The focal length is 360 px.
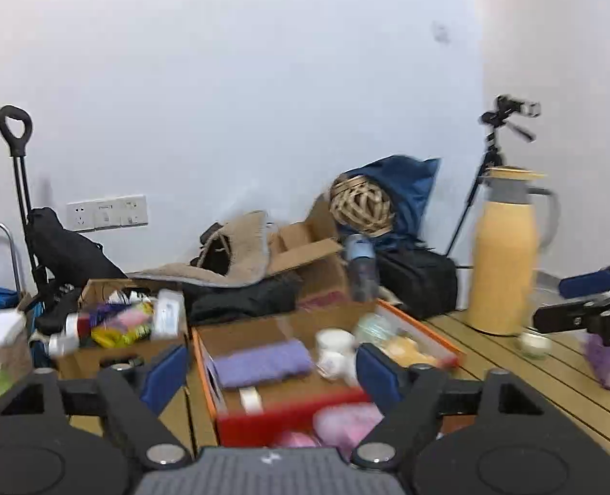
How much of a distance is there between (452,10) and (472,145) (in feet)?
2.081

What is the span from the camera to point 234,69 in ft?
3.334

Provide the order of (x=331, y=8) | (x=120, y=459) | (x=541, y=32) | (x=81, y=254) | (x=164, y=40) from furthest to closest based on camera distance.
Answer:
(x=541, y=32) > (x=331, y=8) > (x=164, y=40) > (x=81, y=254) > (x=120, y=459)

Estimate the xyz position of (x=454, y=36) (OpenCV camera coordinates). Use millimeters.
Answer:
(668, -917, 1276)

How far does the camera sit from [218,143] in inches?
41.14

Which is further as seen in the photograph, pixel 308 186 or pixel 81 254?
pixel 308 186

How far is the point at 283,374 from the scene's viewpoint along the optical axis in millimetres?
494

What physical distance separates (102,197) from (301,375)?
819 millimetres

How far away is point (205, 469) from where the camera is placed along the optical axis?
0.052 m

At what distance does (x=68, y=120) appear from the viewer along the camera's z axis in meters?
0.863

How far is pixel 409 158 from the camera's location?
109.4cm

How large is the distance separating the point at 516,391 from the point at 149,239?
1.088 m

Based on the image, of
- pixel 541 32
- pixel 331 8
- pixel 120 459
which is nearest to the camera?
pixel 120 459

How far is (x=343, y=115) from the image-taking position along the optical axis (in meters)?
1.168

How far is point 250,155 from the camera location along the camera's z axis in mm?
1087

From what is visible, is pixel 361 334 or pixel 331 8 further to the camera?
pixel 331 8

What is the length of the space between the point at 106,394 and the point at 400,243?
1.056 meters

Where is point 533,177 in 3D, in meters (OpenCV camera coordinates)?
(0.429, -0.133, 0.566)

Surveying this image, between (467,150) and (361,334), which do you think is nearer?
(361,334)

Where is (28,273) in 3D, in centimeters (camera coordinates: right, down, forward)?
(-86.7, 7.6, 88.6)

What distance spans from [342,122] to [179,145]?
1.777 ft

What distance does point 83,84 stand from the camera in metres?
0.857

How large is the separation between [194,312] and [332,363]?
0.279 m
